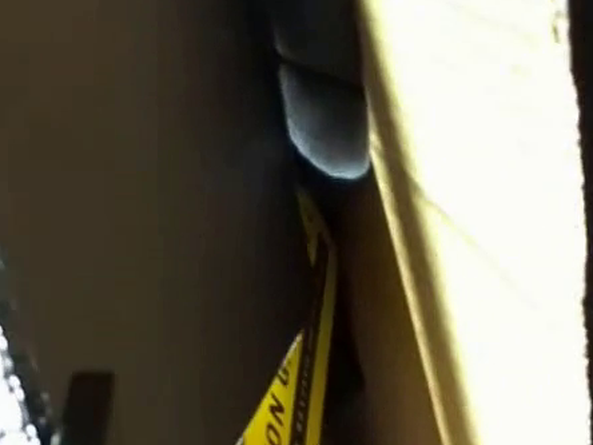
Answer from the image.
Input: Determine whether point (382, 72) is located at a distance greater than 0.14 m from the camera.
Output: yes
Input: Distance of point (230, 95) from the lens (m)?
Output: Approximately 0.270 m.
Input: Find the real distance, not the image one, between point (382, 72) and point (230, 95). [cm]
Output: I'd say 4.1 cm.
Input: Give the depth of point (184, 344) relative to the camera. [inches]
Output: Around 8.9 in.
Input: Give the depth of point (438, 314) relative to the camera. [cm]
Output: The camera is 26.7 cm from point (438, 314).
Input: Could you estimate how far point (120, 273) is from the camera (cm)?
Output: Roughly 20.3 cm.
